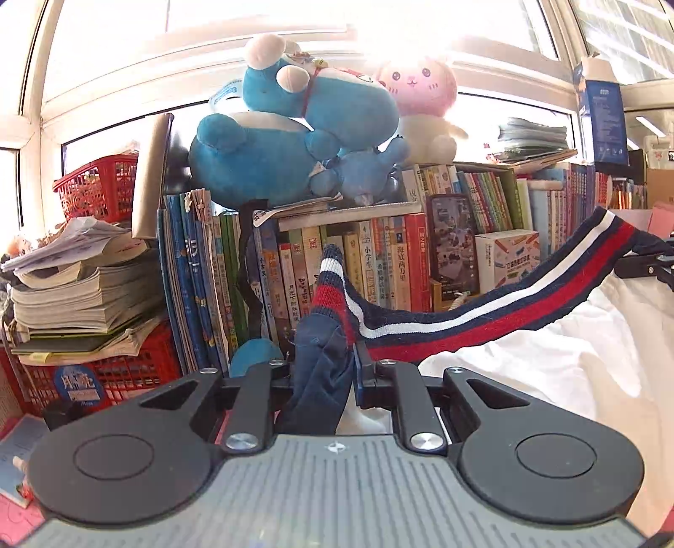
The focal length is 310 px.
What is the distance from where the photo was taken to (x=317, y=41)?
0.48 metres

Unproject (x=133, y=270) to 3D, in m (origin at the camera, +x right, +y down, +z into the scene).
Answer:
(-0.260, -0.004, 0.345)

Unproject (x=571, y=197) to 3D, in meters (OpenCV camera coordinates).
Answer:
(0.481, -0.155, 0.500)

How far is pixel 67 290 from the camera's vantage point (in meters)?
0.27

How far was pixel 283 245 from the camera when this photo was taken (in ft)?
1.34

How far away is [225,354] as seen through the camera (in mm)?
385

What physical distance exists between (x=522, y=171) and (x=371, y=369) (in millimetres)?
565

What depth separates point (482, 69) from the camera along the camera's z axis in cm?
56.2

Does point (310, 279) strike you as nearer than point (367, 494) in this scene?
No

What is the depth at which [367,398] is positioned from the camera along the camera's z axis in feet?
0.32

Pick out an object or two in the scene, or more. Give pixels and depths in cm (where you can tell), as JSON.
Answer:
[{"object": "jacket", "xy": [484, 324]}, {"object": "bookshelf", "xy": [379, 261], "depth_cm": 44.8}, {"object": "stuffed toys", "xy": [294, 139], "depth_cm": 38.4}]

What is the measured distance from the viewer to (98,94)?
431 millimetres

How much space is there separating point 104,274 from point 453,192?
0.52 meters

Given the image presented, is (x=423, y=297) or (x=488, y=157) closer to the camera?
(x=423, y=297)

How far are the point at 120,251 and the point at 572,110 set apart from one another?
111.2 centimetres

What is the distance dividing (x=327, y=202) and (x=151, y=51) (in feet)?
1.58

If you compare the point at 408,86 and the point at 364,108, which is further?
the point at 408,86

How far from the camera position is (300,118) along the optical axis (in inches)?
16.41
